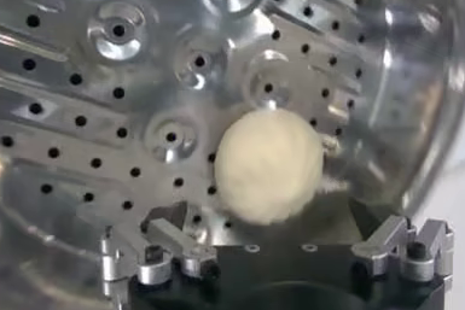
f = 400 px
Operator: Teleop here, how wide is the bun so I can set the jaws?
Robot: About 7.0 cm.
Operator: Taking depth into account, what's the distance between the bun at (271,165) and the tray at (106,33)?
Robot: About 12.1 cm.
